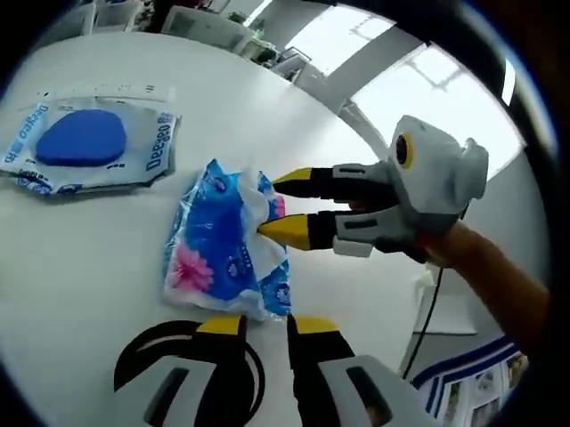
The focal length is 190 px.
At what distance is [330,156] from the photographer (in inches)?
15.13

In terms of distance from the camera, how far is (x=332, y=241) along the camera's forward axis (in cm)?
14.8

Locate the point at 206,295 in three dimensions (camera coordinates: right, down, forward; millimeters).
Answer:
(-49, 50, 123)

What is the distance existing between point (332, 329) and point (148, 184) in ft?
0.557

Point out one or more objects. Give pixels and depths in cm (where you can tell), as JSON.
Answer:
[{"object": "blue flowered tissue pack", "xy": [218, 253], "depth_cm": 13.7}, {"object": "black ring", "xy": [142, 356]}, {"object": "white table", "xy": [107, 267]}]

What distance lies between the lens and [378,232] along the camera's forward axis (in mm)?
136

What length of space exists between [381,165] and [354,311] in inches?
7.44

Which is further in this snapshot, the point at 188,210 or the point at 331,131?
the point at 331,131

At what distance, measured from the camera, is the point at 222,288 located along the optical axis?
5.08 inches

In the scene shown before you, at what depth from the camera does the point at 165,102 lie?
7.26 inches

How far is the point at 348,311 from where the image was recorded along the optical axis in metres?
0.216

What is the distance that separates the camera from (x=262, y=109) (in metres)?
0.308

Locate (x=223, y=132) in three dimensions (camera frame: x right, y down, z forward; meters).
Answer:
(-0.068, -0.123, 0.221)

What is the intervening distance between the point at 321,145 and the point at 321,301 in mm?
327

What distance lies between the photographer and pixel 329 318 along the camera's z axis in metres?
0.192

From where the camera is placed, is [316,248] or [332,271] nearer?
[316,248]

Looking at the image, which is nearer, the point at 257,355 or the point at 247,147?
the point at 257,355

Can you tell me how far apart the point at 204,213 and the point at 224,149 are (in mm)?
105
